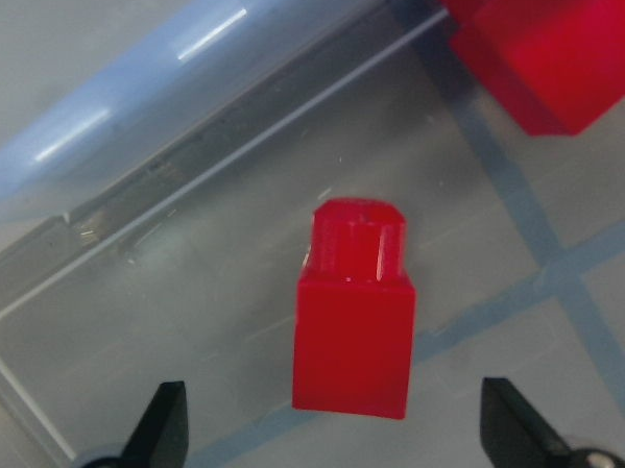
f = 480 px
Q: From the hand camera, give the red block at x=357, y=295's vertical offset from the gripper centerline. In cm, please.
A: You need 4.1 cm up.
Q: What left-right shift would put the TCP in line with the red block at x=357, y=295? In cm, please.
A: Estimate: 0.4 cm to the right.
